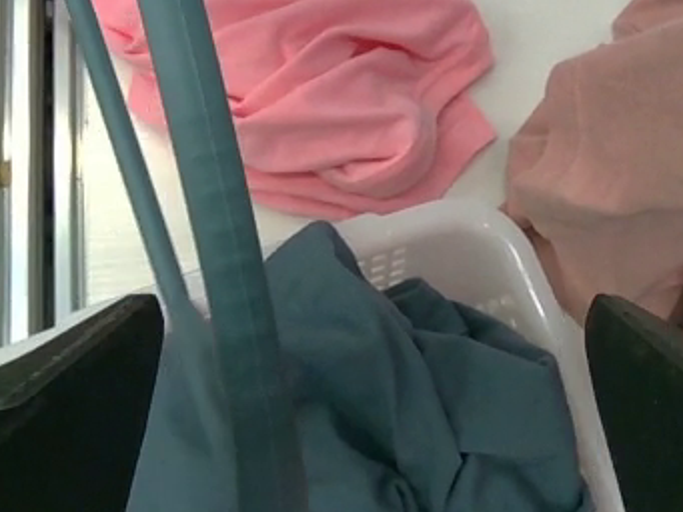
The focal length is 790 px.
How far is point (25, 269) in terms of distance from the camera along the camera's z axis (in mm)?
437

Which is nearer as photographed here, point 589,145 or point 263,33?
point 589,145

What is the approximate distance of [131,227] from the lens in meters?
0.45

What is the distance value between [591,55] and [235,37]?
6.77 inches

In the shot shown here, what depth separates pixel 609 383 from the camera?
137mm

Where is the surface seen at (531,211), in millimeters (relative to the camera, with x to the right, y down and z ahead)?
(82, -19, 332)

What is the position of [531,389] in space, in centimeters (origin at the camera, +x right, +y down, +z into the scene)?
(7.6, 5.3, 31.1)

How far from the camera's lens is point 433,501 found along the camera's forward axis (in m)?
0.33

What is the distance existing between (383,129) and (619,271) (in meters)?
0.14

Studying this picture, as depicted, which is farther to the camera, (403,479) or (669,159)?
(403,479)

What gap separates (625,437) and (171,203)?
1.171ft

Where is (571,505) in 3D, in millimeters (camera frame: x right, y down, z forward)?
(95, 102, 323)

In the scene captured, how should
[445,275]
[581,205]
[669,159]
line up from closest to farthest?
[669,159]
[581,205]
[445,275]

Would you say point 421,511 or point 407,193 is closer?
point 421,511

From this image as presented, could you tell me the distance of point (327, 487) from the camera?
311 mm

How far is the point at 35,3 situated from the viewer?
0.46 metres

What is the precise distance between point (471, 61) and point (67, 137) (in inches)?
9.38

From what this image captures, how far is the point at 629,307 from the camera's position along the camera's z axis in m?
0.13

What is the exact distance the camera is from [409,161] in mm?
400

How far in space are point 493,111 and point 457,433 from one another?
0.23 meters

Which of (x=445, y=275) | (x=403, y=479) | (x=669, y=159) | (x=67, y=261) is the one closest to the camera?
(x=669, y=159)

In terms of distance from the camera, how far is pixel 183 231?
0.45 metres

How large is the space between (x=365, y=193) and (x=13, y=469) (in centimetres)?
33.1
